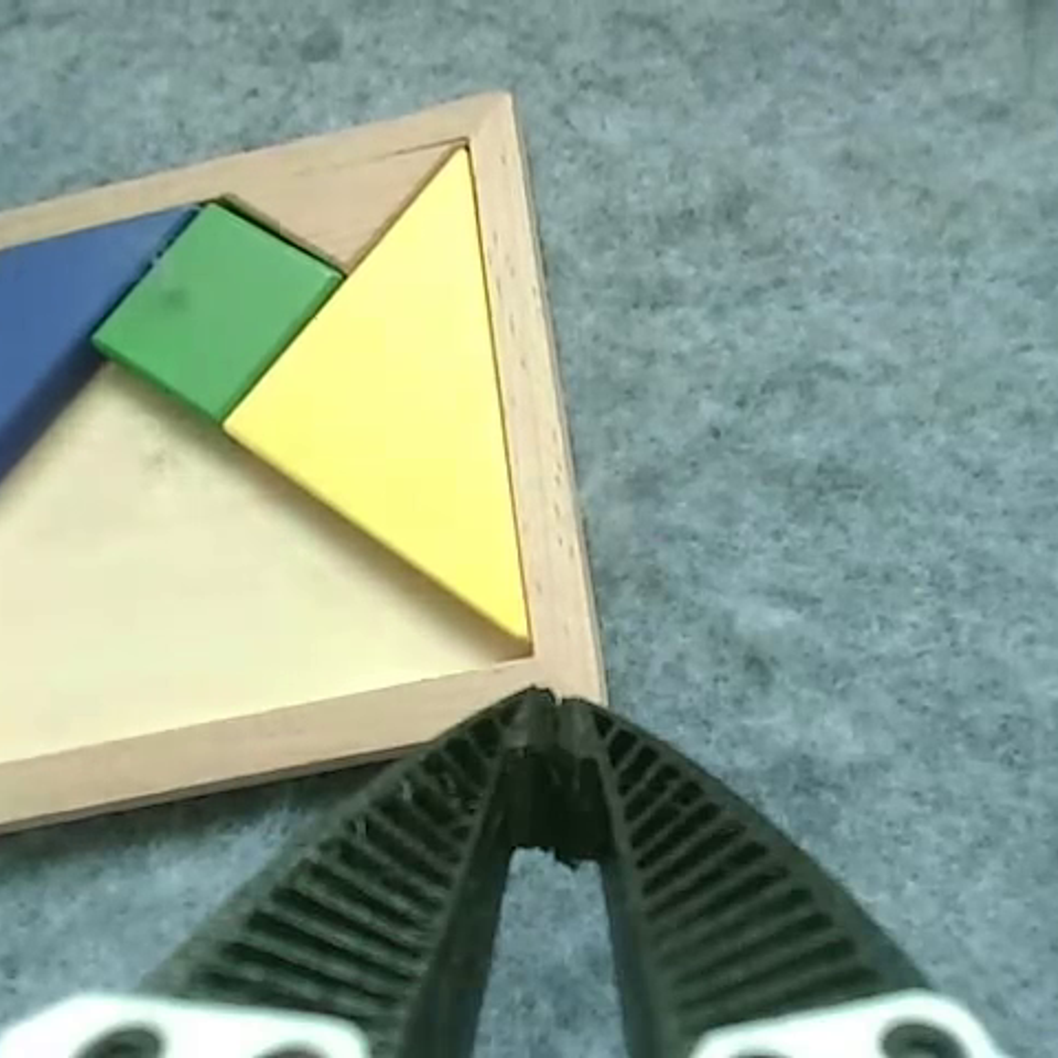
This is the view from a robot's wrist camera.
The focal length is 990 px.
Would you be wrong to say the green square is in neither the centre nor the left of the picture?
yes
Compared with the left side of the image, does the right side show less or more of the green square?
less
